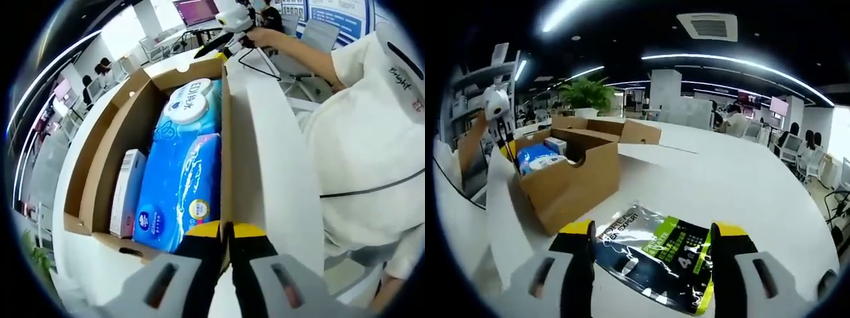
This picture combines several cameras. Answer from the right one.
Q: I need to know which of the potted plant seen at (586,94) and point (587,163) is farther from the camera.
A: potted plant seen at (586,94)
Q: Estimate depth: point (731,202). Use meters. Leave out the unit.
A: 0.224
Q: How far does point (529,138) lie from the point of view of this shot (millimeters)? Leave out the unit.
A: 289
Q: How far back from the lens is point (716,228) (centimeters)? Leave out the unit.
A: 8.8
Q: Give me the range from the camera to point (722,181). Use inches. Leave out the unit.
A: 11.7
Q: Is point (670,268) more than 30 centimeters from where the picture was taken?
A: Nope
